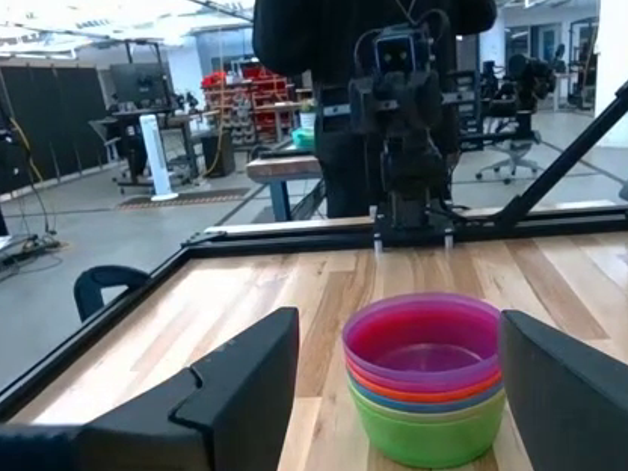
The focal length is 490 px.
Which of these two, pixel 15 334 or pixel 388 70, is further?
pixel 15 334

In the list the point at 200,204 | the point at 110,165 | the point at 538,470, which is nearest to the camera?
the point at 538,470

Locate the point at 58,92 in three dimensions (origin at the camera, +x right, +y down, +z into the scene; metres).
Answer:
(-2.537, -1.420, 5.165)

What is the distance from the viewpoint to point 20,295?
3348 mm

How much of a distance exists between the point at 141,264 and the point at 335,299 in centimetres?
315.4

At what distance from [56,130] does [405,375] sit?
564.1 cm

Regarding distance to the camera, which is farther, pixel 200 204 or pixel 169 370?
pixel 200 204

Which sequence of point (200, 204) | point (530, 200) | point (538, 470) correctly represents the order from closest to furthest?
point (538, 470) → point (530, 200) → point (200, 204)

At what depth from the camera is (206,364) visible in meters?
0.08

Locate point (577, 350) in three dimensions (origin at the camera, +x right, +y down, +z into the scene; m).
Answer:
(0.045, 0.020, 0.079)

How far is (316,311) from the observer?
0.58 m

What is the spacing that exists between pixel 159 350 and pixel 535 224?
1.812 ft

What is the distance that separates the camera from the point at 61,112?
17.067 feet

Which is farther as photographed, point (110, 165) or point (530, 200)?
point (110, 165)

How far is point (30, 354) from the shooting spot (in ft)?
8.27

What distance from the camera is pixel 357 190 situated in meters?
0.94

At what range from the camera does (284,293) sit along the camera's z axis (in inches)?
25.12

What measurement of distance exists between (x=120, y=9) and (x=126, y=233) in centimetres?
231.6

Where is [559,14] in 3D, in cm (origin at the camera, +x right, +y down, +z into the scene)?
(232.2, -209.7, 444.8)

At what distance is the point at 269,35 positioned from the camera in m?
0.78

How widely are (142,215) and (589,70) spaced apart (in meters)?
4.52

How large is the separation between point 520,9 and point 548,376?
5327mm

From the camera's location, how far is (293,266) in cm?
73.4
